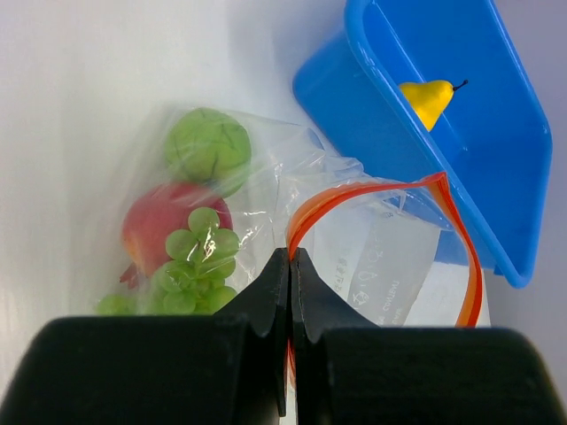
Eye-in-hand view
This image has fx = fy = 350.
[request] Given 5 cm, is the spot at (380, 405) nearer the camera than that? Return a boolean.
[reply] True
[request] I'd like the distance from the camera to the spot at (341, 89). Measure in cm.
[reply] That's 33.2 cm.
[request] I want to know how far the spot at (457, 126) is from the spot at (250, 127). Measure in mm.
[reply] About 416 mm apart.
